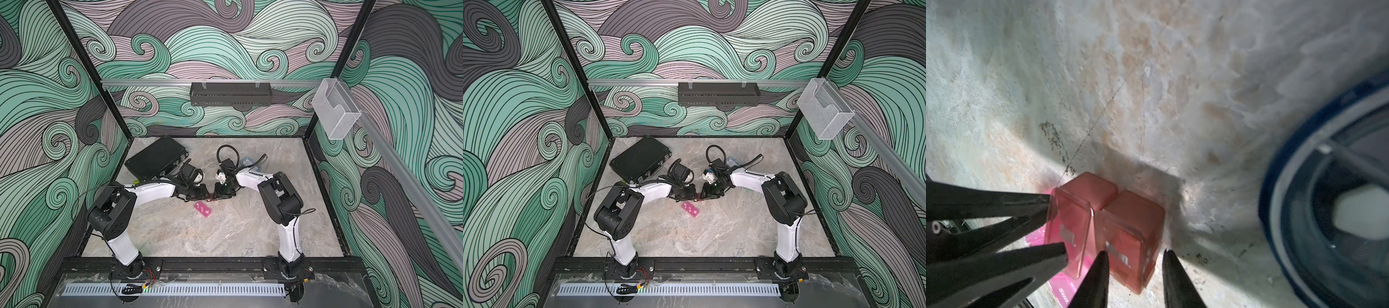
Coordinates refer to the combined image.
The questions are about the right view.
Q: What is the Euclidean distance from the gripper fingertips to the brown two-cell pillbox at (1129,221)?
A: About 25mm
